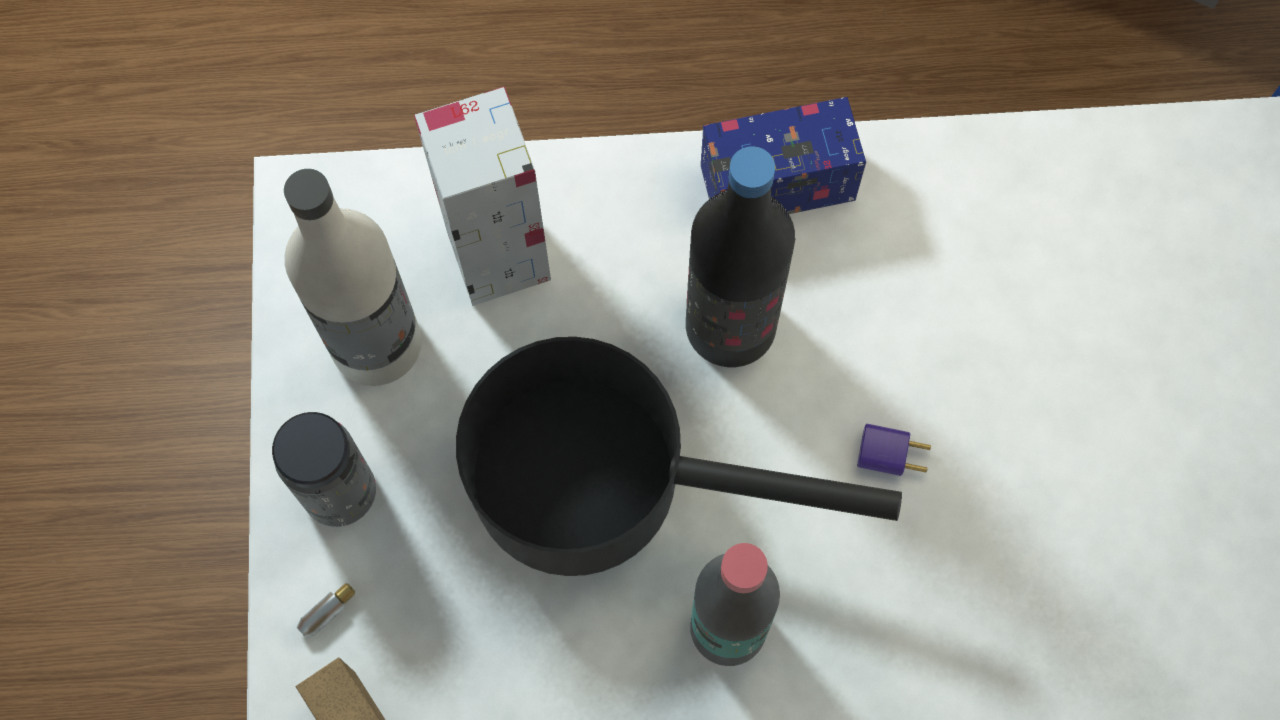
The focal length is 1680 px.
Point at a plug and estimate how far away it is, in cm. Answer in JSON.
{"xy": [325, 611], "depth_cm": 130.3}
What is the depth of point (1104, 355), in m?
1.387
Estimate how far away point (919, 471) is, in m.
1.355
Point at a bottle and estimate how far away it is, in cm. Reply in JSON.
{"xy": [734, 605], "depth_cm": 114.3}
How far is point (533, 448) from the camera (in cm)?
135.8
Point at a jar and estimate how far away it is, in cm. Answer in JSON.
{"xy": [324, 469], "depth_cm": 122.4}
